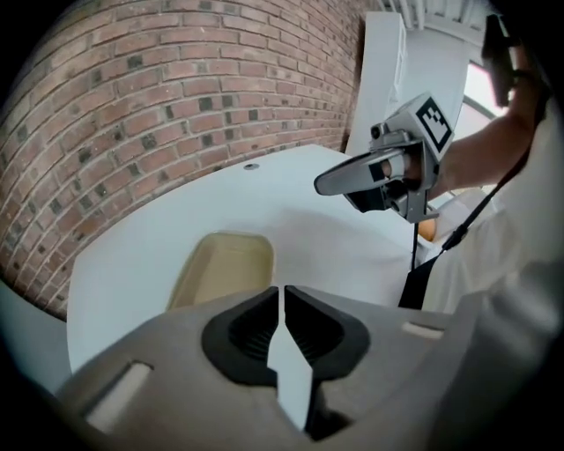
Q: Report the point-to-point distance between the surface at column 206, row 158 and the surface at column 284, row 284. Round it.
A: Straight line: 18 inches.
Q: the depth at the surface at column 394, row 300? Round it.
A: Somewhere near 6 inches.
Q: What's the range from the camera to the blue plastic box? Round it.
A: This image doesn't seem to have a blue plastic box in it.
